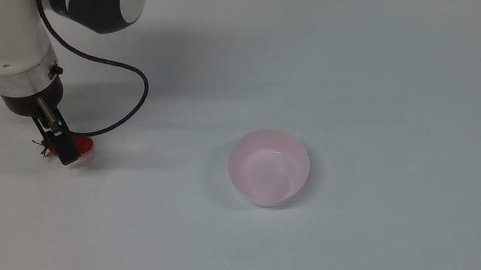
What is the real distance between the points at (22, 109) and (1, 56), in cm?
11.6
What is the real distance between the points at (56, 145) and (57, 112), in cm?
5.2
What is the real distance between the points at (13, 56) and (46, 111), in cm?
12.3
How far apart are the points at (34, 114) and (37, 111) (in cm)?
0.8
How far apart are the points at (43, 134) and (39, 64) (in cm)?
14.8
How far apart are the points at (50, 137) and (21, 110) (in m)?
0.05
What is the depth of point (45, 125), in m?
0.80
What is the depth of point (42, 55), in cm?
70.6
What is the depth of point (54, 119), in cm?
80.8
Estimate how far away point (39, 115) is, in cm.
78.6
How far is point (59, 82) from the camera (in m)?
0.78
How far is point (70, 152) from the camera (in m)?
0.84
